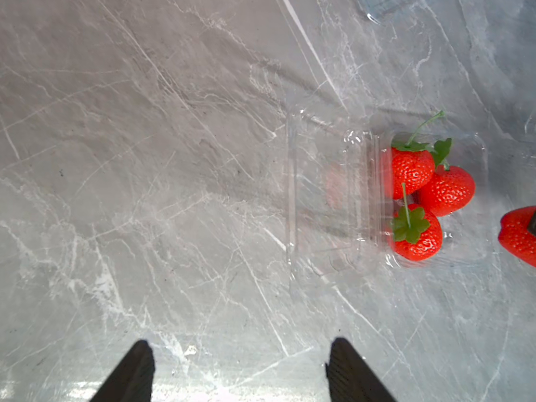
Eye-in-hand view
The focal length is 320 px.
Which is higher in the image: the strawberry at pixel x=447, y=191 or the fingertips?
the strawberry at pixel x=447, y=191
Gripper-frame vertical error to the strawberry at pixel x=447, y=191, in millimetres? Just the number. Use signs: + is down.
38
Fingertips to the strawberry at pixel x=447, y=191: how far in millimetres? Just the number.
226
